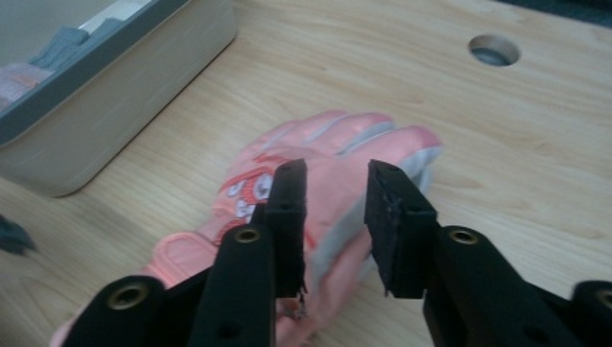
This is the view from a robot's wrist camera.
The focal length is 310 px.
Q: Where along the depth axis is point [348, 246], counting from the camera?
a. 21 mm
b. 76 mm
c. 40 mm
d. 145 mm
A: d. 145 mm
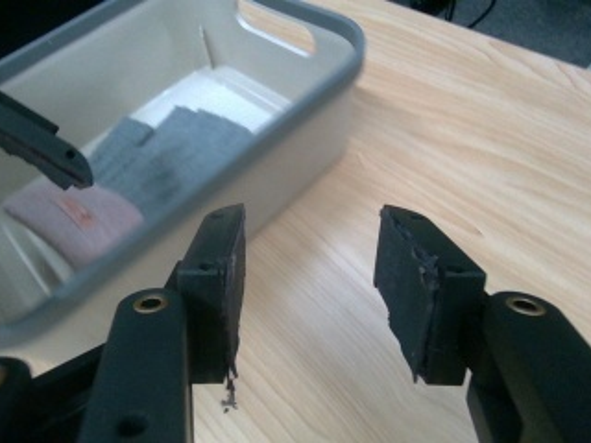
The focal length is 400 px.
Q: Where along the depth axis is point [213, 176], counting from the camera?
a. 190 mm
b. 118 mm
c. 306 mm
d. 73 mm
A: a. 190 mm
